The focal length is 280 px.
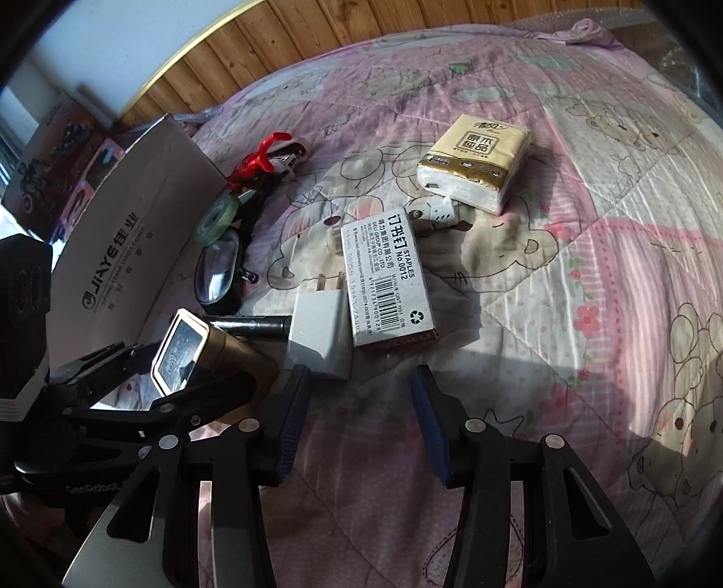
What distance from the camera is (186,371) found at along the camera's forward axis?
0.11 meters

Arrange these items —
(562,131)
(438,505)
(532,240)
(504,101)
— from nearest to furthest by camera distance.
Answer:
1. (438,505)
2. (532,240)
3. (562,131)
4. (504,101)

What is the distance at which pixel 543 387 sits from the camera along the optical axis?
99 mm

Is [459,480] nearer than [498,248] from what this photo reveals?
Yes

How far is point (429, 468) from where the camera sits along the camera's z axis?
0.10 metres

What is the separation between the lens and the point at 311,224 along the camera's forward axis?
19.4 cm

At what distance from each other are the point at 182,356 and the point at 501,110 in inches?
11.93

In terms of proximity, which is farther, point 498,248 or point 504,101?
point 504,101

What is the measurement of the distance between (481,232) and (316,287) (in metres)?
0.10

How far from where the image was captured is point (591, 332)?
9.9 centimetres

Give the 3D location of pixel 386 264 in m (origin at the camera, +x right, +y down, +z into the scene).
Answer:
(0.014, -0.017, 0.134)

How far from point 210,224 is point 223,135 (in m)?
0.33

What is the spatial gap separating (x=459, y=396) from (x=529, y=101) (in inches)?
10.84

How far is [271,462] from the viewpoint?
66 mm

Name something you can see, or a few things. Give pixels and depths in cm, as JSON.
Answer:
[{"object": "tissue pack", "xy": [478, 163], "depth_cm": 13.4}, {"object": "white charger plug", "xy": [319, 337], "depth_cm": 13.2}, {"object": "pink cartoon-print quilt", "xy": [565, 189], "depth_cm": 13.3}]

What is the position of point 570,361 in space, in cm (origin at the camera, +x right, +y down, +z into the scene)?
(9.8, 2.8, 9.8)

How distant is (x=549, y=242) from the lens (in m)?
0.12

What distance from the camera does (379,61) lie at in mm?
333
